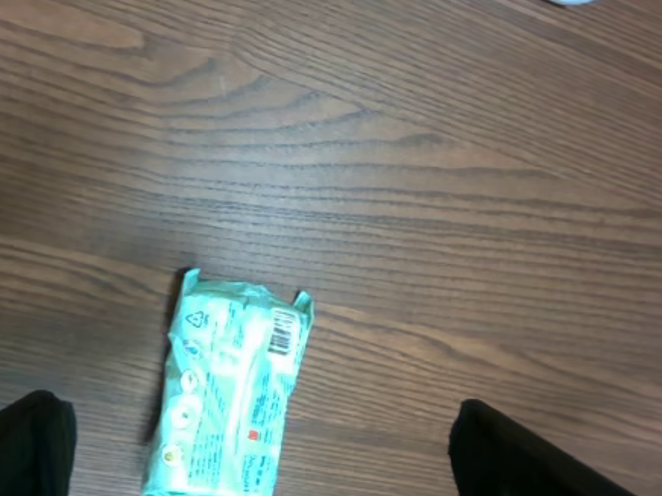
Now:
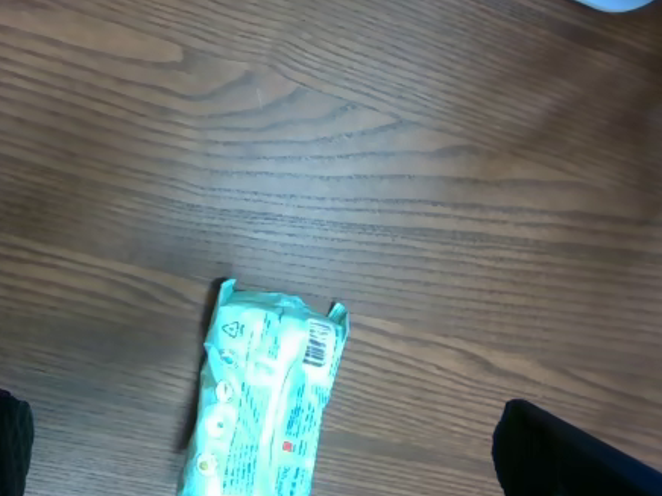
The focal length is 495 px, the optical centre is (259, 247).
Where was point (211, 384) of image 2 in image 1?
[176, 375]
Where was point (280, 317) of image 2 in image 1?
[244, 307]
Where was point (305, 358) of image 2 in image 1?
[270, 347]
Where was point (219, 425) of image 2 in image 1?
[184, 416]
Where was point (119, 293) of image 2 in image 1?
[80, 284]
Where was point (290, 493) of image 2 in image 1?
[257, 481]
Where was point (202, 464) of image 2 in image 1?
[167, 455]
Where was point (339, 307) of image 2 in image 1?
[304, 295]
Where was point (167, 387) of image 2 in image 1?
[131, 379]
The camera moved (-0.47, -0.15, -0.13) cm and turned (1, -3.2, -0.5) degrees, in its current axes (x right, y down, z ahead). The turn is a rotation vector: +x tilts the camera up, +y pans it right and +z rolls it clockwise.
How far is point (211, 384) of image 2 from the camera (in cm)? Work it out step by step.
Match in image 1: (176, 375)
Lens distortion: small
Without the rotation = (176, 375) rotated by (-1, 3.2, 0.5) degrees = (203, 383)
Parallax in x = 203 - 211 = -8 px, too small to triangulate
Depth ≈ 26.6 cm
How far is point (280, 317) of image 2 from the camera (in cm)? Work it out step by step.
Match in image 1: (244, 307)
Lens distortion: small
Without the rotation = (244, 307) rotated by (-1, 3.2, 0.5) degrees = (271, 316)
Parallax in x = 271 - 280 = -9 px, too small to triangulate
Depth ≈ 26.9 cm
